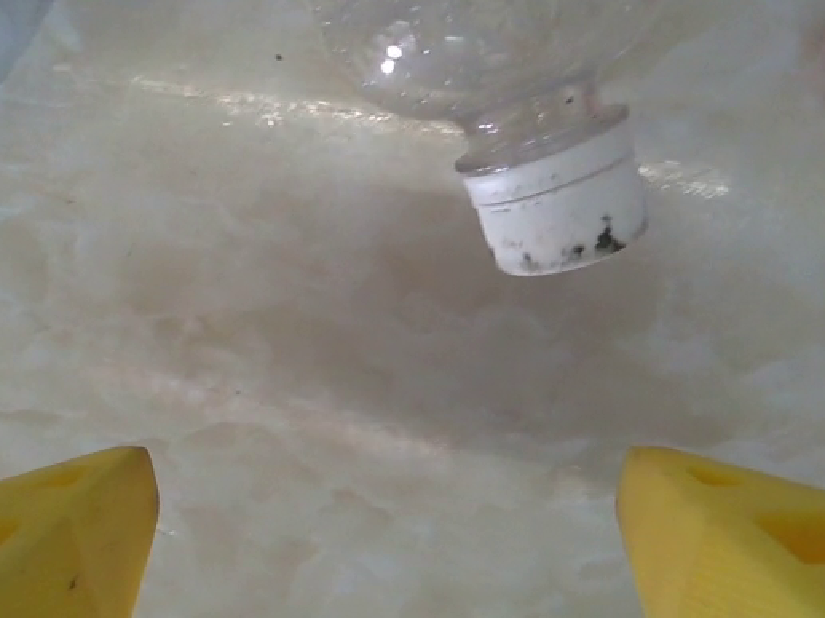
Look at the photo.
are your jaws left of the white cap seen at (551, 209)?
yes

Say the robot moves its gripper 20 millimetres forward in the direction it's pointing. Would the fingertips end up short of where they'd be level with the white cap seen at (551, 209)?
yes

